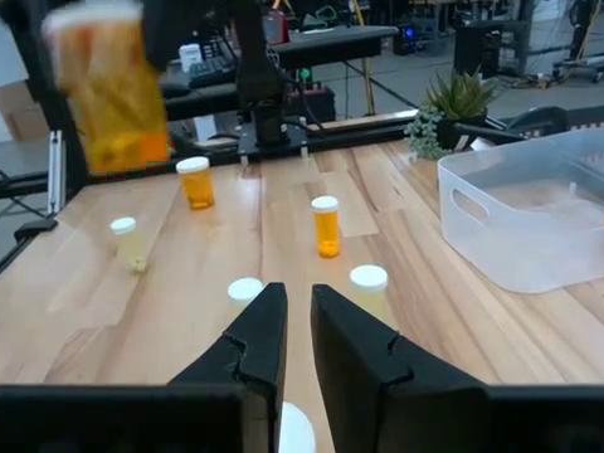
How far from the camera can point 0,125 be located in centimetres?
374.1

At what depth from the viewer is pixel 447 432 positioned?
0.04m

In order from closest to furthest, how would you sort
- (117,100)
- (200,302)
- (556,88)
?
1. (117,100)
2. (200,302)
3. (556,88)

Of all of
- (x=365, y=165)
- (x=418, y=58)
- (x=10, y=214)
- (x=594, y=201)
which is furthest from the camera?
(x=418, y=58)

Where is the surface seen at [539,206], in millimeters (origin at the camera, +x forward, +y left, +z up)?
(476, -263, 22)

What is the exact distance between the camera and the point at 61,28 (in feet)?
0.49

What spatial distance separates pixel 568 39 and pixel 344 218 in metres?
4.09

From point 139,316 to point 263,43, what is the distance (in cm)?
44.7

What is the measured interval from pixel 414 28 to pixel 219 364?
465.1cm

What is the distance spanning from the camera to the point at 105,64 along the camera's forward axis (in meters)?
0.15

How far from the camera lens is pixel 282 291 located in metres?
0.10

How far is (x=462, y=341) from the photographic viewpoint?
1.039ft

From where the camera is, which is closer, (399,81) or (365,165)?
(365,165)

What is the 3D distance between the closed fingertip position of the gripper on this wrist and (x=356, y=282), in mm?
187

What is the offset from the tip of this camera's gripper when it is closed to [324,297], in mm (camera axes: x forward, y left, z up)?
(-13, -4, 2)

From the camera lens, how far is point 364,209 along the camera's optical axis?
52.5cm

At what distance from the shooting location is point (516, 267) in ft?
1.14

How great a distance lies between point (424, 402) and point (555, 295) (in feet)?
1.18

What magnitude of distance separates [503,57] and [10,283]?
13.751 ft

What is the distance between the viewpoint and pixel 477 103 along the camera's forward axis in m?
0.60

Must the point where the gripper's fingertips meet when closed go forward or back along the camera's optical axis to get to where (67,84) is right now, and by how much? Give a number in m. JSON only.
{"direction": "forward", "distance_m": 0.043}

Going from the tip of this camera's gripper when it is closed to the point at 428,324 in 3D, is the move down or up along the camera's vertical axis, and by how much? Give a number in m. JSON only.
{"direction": "down", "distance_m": 0.059}

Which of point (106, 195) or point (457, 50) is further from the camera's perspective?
point (457, 50)

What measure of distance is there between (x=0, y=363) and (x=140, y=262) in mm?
159

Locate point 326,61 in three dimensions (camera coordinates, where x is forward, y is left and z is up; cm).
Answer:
(101.3, -5.8, 40.7)

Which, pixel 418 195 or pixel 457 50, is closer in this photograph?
pixel 418 195

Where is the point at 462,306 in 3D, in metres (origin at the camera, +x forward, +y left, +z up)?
(0.351, -0.132, -0.067)
